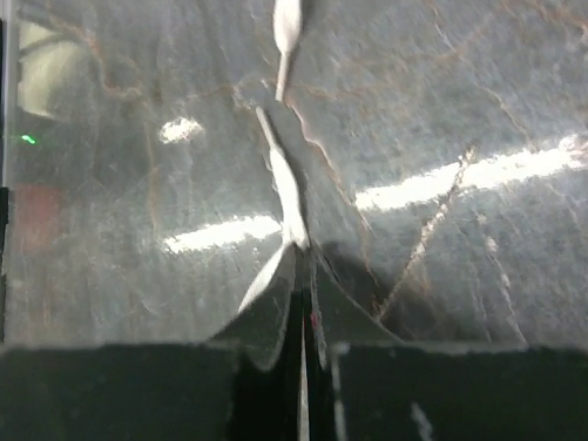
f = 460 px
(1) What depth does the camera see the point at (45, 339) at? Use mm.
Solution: Depth: 285 millimeters.
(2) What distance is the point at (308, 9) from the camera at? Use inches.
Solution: Roughly 6.4 inches.
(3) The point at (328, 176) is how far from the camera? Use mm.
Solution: The camera is 154 millimeters from the point at (328, 176).
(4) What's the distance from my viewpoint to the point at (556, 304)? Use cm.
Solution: I'd estimate 10.8 centimeters.
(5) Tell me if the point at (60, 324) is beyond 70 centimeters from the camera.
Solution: No
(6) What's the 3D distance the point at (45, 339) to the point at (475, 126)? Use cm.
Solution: Straight line: 27.6 centimeters.
